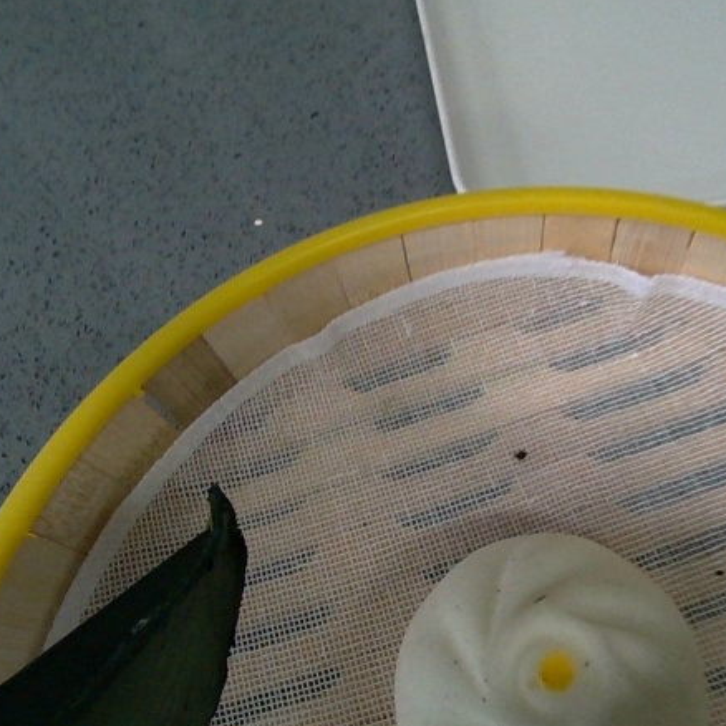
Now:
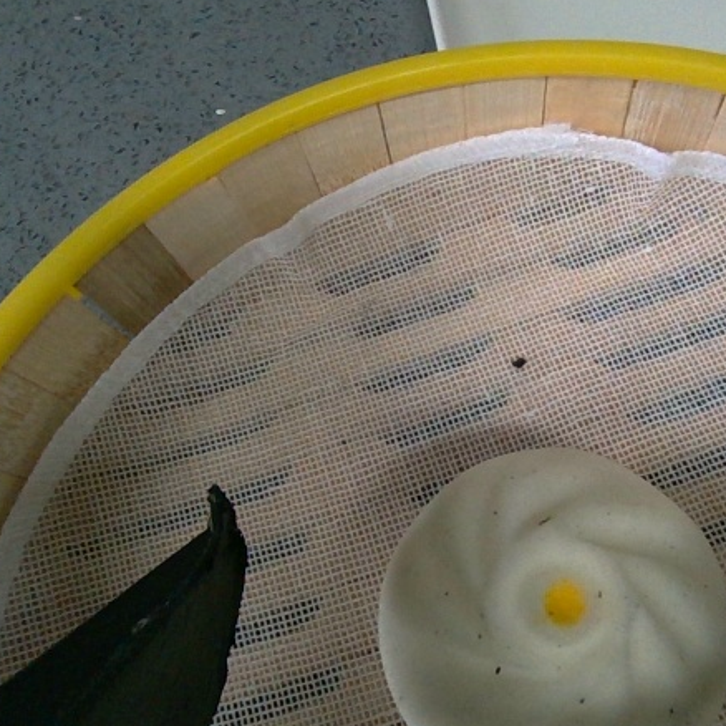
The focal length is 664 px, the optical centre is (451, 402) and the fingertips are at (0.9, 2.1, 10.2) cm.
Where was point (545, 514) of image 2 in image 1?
[541, 592]
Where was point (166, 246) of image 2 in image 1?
[217, 351]
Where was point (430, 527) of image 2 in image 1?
[441, 603]
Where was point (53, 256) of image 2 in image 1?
[126, 363]
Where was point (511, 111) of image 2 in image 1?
[514, 240]
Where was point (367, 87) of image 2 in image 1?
[393, 223]
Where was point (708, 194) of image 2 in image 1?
[685, 310]
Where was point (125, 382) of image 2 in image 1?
[174, 467]
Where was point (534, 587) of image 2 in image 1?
[531, 657]
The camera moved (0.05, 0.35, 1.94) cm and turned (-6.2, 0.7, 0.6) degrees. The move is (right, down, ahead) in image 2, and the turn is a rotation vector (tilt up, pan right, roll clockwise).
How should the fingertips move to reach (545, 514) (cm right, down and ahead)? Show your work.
Same point in image 1: (541, 592)
Lens distortion: small
Corrected for the turn = (541, 592) rotated by (6.2, -0.7, -0.6) degrees = (532, 515)
Disparity in x = 532 - 545 = -13 px
Pixels from centre = 532 - 451 = 81 px
Depth = (focal length * move right - pixels from centre * move ahead) / disparity = (664 * 0.05 - 81 * 1.94) / (-13) = (33.2 - 157.14) / (-13) = -123.94 / (-13) = 9.5 cm
Right of the camera = (x - centre x) * depth / focal length = (545 - 451) * 9.5 / 664 = 1.3 cm
Down from the camera = (y - centre y) * depth / focal length = (514 - 402) * 9.5 / 664 = 1.6 cm
Offset = (right, down, depth) - fingertips = (1.3, 1.6, 9.5) - (0.9, 2.1, 10.2) = (0.4, -0.5, -0.7) cm
Between the fingers? yes
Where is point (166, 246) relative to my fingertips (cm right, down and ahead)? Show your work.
Same point in image 1: (217, 351)
Lens distortion: small
Corrected for the turn = (217, 351) rotated by (6.2, -0.7, -0.6) degrees = (204, 280)
Disparity in x = 204 - 166 = 38 px
Pixels from centre = 204 - 451 = -247 px
Depth = (focal length * move right - pixels from centre * move ahead) / disparity = (664 * 0.05 - (-247) * 1.94) / 38 = (33.2 - (-479.18)) / 38 = 512.38 / 38 = 13.5 cm
Right of the camera = (x - centre x) * depth / focal length = (166 - 451) * 13.5 / 664 = -5.8 cm
Down from the camera = (y - centre y) * depth / focal length = (246 - 402) * 13.5 / 664 = -3.2 cm
Offset = (right, down, depth) - fingertips = (-5.8, -3.2, 13.5) - (0.9, 2.1, 10.2) = (-6.7, -5.3, 3.3) cm
Between the fingers? no
